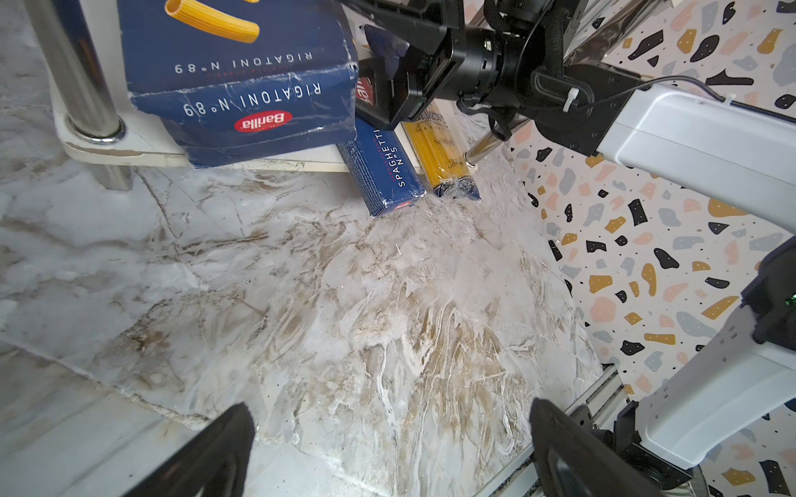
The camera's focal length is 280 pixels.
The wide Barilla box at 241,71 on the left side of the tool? yes
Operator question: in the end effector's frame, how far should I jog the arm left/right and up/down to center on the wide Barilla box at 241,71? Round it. You'd move 9 cm to the left and 11 cm up.
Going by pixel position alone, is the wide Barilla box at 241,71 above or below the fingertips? In the image, the wide Barilla box at 241,71 is above the fingertips.
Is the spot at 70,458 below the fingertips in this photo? Yes.
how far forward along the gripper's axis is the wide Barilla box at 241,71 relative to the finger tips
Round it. 14 cm ahead.
